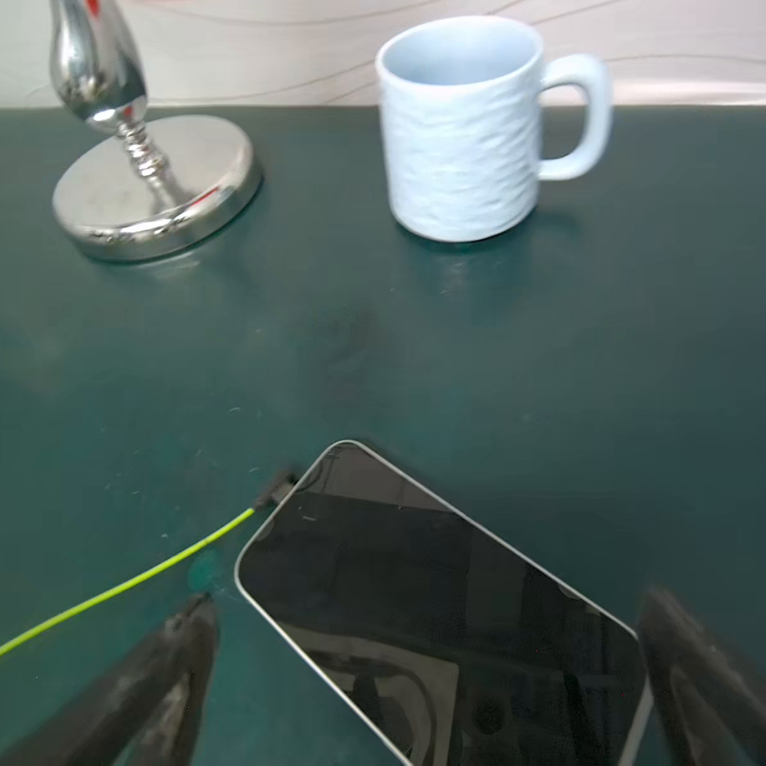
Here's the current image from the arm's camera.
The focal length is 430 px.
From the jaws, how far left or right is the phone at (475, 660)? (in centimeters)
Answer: Just about 1.9 cm to the right.
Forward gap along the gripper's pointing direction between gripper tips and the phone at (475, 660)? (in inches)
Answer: 1.4 in ahead.
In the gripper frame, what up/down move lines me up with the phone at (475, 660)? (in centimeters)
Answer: It's 6.9 cm down in the gripper's frame.
